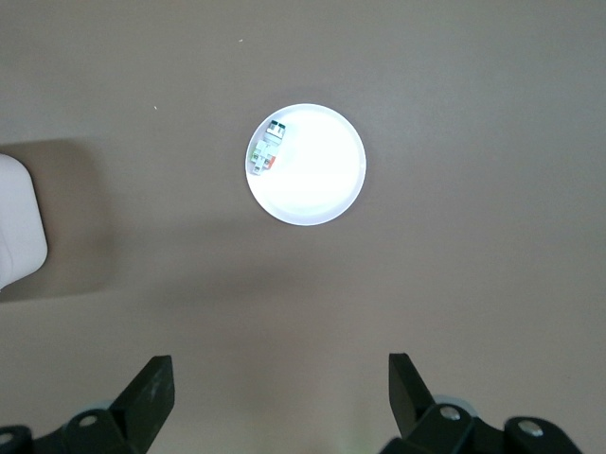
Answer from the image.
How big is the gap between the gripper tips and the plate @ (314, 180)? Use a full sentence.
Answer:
The gap from the gripper tips to the plate is around 44.0 cm.
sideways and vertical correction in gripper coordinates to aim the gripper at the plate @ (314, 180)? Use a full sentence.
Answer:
The in-plane displacement from the gripper axis to the plate @ (314, 180) amounts to 3.0 cm right and 8.7 cm up.
